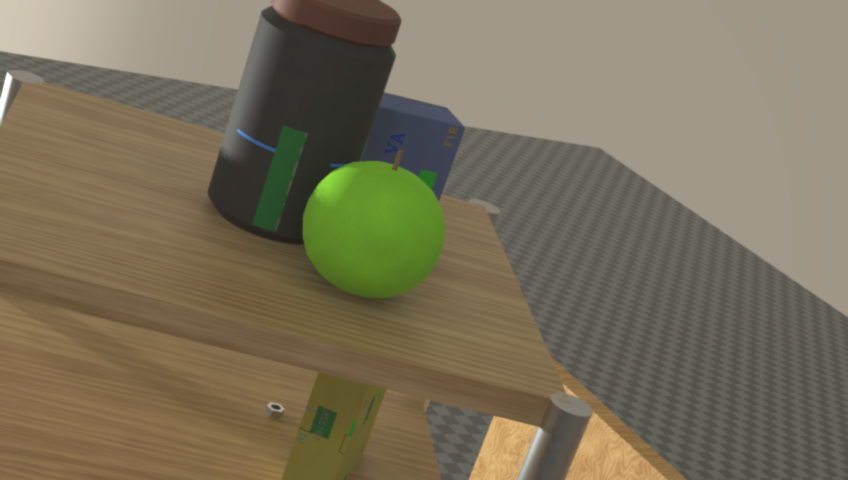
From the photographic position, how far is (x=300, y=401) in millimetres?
887

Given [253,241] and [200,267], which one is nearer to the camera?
[200,267]

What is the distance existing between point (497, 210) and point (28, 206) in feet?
1.102

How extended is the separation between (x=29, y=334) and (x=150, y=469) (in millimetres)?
143

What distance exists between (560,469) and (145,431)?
245 millimetres

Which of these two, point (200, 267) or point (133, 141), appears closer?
point (200, 267)

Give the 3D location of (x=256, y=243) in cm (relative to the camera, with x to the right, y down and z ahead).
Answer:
(-8.5, 0.2, 73.5)

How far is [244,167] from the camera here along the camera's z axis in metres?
0.733

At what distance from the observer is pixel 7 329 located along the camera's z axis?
33.41 inches

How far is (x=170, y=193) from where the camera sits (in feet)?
2.493

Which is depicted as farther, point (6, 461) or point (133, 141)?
point (133, 141)

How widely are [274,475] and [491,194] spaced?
494.5cm

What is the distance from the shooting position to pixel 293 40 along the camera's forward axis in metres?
0.708

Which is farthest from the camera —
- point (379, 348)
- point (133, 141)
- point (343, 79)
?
point (133, 141)

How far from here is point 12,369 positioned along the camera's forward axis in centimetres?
80.8

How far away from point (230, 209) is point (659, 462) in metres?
0.485

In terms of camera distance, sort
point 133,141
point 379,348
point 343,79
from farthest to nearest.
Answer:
1. point 133,141
2. point 343,79
3. point 379,348

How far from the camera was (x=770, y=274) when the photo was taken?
235.60 inches

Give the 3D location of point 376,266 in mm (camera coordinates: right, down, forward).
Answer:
(-22, 13, 684)

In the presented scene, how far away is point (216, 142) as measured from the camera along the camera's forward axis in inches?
33.99

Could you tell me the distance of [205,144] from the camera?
2.799 ft

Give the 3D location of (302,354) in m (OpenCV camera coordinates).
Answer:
(-0.055, 0.052, 0.653)

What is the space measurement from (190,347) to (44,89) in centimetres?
18.2
